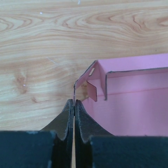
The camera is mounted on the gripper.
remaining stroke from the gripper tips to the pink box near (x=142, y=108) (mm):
28
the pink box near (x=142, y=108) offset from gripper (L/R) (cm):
right 9.5
